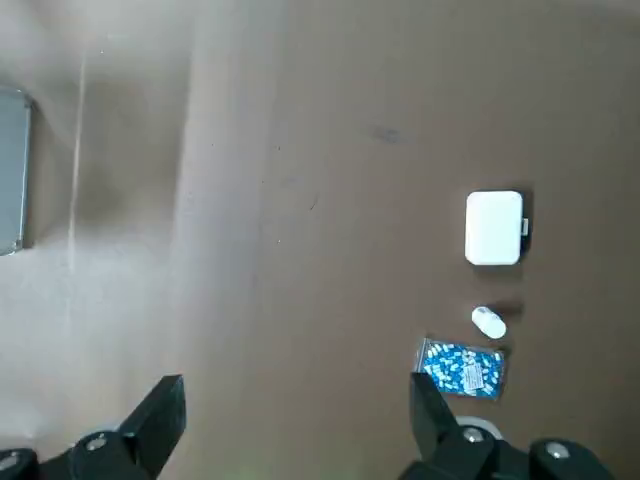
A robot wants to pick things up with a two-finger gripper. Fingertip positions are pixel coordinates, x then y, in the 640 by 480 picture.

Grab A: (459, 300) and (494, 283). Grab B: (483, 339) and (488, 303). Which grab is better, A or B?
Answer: B

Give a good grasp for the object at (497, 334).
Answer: [[475, 333], [499, 309]]

